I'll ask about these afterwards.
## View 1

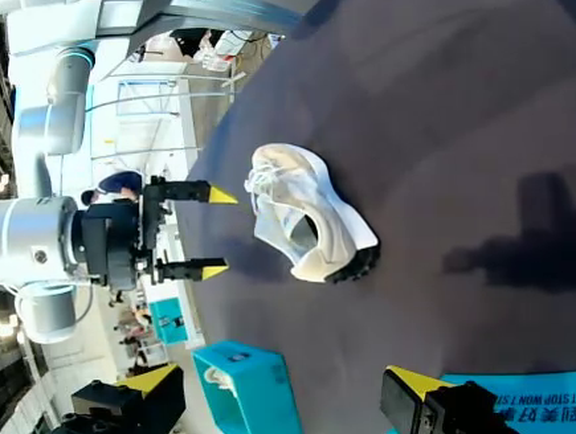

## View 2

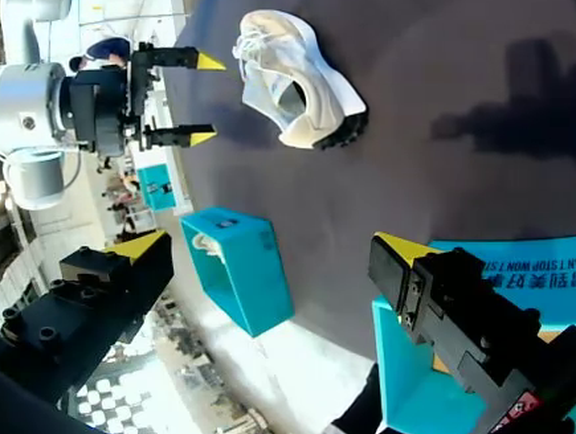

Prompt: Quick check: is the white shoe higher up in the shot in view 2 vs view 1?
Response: Yes

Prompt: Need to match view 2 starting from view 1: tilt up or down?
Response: Down

